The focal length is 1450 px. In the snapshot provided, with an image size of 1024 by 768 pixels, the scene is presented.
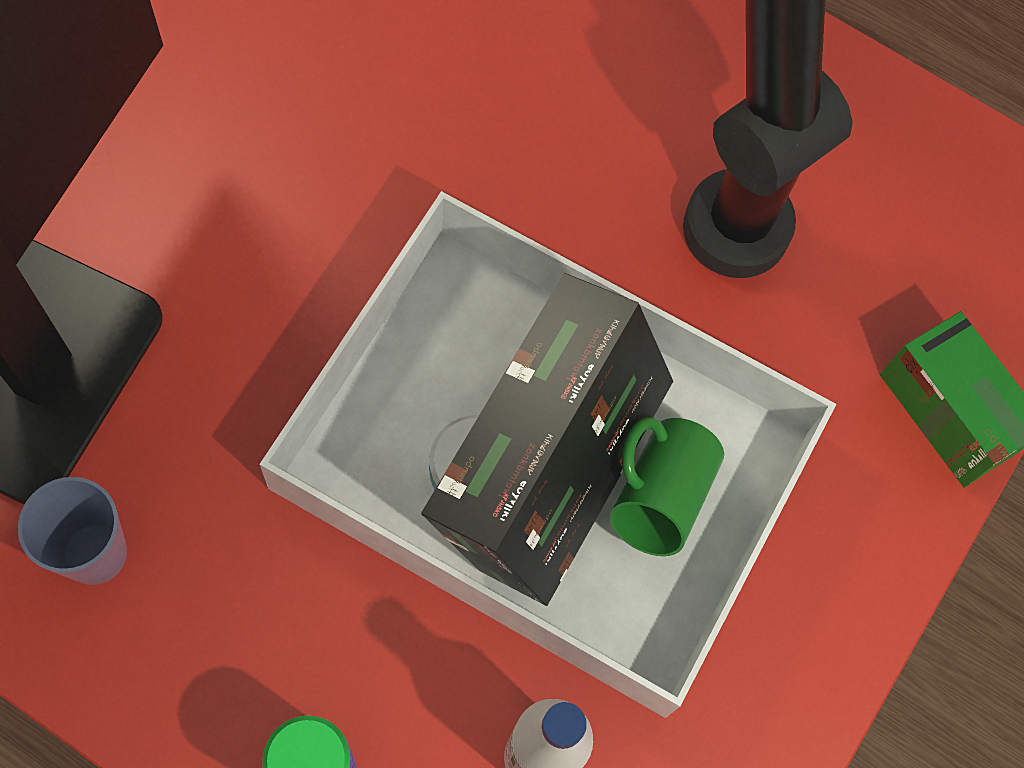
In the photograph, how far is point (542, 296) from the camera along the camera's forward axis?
1.36m

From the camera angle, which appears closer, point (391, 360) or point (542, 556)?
point (542, 556)

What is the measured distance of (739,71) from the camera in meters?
1.46

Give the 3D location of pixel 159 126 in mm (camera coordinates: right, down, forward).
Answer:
(-341, -249, 1403)

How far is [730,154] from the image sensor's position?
4.022ft

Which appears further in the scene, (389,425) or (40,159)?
(389,425)

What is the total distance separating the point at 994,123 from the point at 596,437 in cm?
58.7

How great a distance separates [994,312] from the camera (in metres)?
1.39

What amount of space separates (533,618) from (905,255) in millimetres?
529

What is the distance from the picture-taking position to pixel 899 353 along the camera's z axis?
130.2 cm

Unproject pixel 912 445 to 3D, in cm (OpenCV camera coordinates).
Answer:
(36.9, 5.7, 133.5)

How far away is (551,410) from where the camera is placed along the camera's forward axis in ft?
3.71

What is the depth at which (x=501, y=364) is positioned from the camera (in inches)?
52.58

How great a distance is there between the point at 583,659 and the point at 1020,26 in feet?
5.61

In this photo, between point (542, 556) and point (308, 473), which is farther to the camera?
point (308, 473)

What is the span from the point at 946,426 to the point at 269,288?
0.63 meters

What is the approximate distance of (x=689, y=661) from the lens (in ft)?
4.07
